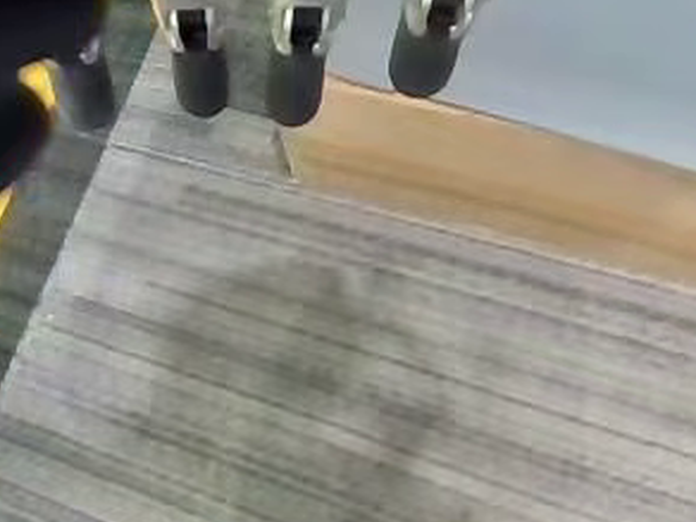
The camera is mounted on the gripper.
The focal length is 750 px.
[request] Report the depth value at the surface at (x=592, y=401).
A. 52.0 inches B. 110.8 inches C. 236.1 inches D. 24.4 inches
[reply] D
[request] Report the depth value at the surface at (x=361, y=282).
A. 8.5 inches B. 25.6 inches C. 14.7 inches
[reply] B
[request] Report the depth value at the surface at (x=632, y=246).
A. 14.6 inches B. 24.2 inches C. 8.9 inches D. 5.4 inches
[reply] B
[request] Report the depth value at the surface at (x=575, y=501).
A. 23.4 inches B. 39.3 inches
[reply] A
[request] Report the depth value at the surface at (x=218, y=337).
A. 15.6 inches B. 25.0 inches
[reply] B
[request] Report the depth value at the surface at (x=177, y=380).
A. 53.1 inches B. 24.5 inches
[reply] B
